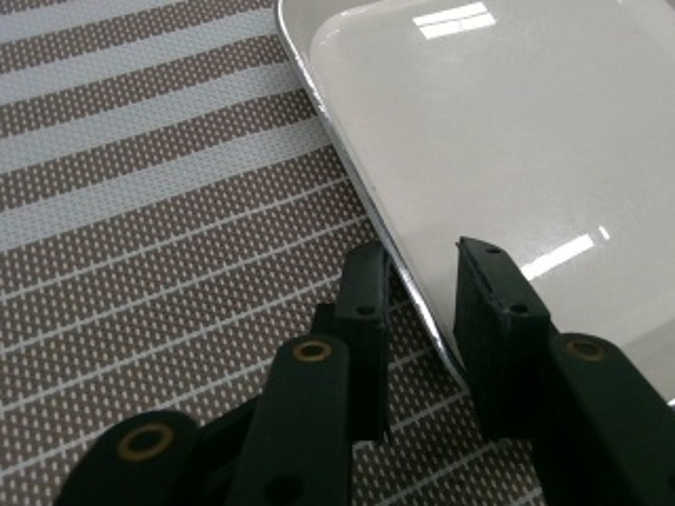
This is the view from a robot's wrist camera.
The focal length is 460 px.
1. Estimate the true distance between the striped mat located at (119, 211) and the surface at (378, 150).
7.0 cm
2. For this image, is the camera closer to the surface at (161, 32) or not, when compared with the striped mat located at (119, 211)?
no
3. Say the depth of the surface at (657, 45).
15.0 cm
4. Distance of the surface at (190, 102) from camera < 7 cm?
no
